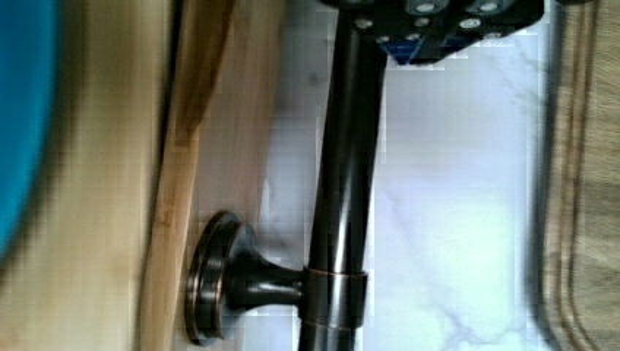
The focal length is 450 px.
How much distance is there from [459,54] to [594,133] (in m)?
0.080

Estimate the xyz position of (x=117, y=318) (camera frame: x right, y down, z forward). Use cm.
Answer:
(-6.0, 4.4, 13.6)

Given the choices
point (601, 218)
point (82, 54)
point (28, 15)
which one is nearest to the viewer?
point (28, 15)

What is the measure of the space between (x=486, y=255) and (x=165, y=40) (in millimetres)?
196

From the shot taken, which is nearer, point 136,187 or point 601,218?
point 136,187

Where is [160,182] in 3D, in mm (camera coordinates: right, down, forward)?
(-48, 3, 137)

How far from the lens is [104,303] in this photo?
0.447 ft

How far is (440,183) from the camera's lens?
0.827ft

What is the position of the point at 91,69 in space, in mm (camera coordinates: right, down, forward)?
(-70, -31, 141)

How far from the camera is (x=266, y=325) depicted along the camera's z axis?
255mm

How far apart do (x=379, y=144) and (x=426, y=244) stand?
0.062 metres

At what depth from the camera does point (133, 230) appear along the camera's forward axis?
13.6cm

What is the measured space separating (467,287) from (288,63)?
6.31 inches

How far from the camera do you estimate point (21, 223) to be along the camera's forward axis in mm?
141

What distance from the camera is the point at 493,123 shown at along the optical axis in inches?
9.85

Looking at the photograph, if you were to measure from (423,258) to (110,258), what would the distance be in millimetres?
168

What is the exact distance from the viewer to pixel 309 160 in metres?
0.257

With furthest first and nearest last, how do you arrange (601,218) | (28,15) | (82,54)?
(601,218) > (82,54) > (28,15)

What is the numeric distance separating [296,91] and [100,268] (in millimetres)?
154

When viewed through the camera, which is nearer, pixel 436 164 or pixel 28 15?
pixel 28 15

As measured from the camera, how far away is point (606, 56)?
9.10 inches

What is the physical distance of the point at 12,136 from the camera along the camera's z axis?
0.120 metres

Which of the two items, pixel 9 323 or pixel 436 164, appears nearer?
pixel 9 323
